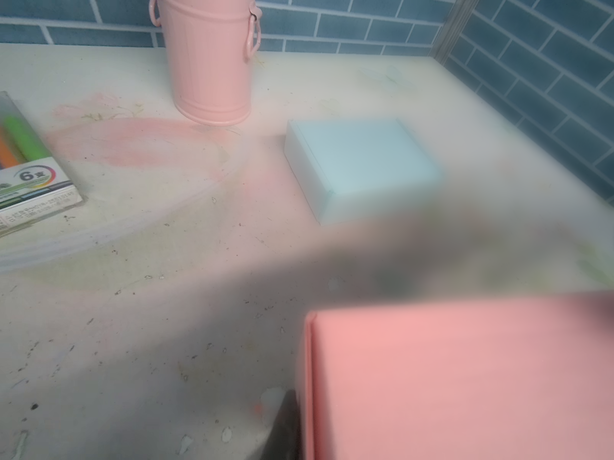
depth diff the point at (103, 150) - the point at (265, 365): 8.3 cm.
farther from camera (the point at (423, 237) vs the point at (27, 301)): The point at (423, 237).
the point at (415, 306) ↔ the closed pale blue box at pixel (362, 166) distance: 21.5 cm.
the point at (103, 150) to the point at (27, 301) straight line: 14.8 cm.
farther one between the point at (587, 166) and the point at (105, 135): The point at (587, 166).
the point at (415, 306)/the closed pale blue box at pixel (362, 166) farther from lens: The closed pale blue box at pixel (362, 166).
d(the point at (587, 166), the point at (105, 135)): 79.0 cm.
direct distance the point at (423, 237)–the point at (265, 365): 21.5 cm.
